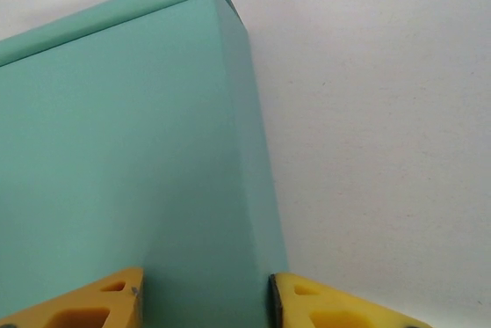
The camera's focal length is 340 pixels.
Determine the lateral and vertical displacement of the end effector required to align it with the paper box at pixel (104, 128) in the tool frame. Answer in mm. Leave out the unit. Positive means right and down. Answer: -31, -40
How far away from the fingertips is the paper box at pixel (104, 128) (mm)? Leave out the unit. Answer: 55
